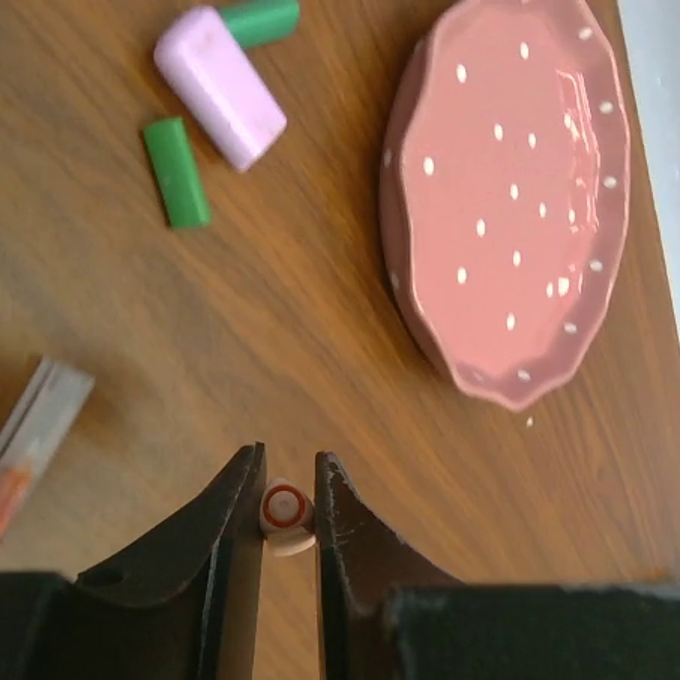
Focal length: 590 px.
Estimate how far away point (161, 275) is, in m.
0.179
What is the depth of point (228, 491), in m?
0.110
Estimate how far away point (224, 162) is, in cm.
18.8
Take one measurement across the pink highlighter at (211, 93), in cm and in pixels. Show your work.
Actual size ≈ 2.2 cm
Edges: (190, 108), (252, 67)
Size in pixels = sqrt((252 - 190)^2 + (108 - 67)^2) = 74 px
